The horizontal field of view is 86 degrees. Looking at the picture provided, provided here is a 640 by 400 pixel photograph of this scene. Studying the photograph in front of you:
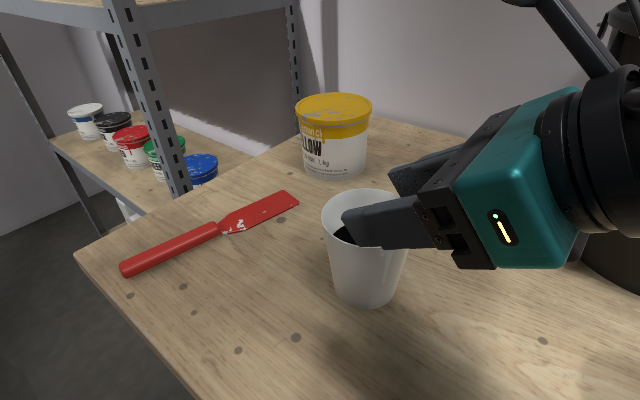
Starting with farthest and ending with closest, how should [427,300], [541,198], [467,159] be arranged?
[427,300] > [467,159] > [541,198]

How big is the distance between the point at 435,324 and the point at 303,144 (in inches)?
13.90

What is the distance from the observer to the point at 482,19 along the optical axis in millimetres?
592

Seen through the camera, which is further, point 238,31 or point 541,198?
point 238,31

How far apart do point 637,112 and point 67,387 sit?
5.423 ft

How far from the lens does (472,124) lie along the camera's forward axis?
2.260 feet

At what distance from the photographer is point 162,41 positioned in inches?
50.35

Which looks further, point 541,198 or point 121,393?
point 121,393

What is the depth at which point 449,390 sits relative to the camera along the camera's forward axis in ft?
1.00

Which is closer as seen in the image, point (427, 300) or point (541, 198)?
point (541, 198)

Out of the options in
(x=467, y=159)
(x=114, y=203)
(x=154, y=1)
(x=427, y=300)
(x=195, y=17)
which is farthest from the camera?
(x=114, y=203)

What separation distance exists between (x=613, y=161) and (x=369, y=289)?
0.855ft

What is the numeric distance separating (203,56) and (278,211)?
2.877ft

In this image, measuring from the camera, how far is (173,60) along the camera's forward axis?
1.29 m

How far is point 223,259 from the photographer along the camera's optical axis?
45.0cm

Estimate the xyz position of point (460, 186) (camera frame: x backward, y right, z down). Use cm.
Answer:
(-15.0, 6.2, -0.6)

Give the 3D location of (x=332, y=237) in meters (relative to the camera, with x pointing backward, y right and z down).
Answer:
(-0.324, 0.012, 0.036)

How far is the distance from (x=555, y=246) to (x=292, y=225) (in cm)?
38.8

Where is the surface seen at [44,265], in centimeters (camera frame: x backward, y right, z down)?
(-172.5, -138.9, 33.0)

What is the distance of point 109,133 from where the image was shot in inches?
49.83

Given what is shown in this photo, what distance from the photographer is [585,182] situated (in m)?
0.13

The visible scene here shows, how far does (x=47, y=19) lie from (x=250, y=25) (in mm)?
461

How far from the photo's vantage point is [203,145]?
133.1 centimetres
